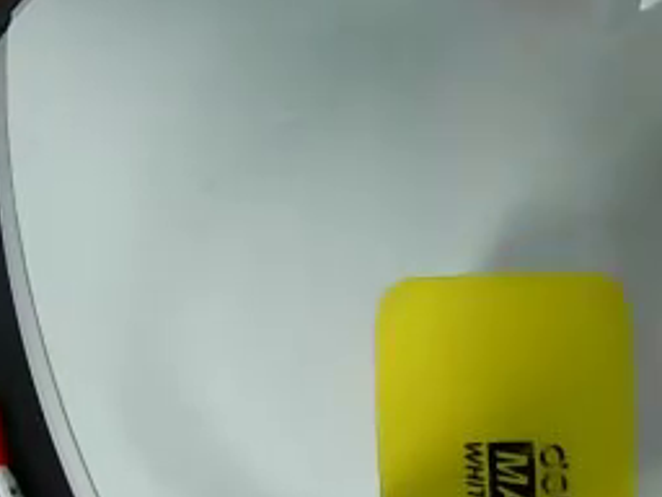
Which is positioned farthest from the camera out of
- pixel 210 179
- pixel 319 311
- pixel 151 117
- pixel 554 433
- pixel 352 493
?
pixel 151 117

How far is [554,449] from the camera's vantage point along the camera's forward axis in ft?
0.264

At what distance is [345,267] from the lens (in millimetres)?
196

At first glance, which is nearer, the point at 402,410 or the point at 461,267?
the point at 402,410

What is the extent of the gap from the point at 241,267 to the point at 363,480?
9.3cm

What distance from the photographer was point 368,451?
176 mm

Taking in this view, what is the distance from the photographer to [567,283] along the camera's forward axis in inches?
3.51

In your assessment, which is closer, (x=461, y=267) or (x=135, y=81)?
(x=461, y=267)

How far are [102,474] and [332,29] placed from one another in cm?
22.0

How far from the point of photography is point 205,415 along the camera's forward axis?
0.206 m

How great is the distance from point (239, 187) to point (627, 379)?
0.176m

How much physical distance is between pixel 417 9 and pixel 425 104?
0.049m

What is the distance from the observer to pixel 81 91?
29.8cm

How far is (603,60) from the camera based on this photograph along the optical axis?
17.7 cm

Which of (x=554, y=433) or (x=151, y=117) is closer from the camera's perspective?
(x=554, y=433)

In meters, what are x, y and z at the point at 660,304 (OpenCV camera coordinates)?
(0.103, 0.016, 0.149)

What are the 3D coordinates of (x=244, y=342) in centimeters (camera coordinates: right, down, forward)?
(-3.4, 3.4, 20.6)

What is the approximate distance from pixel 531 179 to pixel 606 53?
0.061 metres

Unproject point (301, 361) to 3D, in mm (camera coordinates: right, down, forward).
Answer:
(-11, 40, 194)

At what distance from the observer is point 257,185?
0.221m

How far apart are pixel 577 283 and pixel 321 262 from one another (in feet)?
0.397

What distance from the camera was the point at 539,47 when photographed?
0.619 ft

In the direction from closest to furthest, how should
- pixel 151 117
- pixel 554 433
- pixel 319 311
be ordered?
pixel 554 433 < pixel 319 311 < pixel 151 117
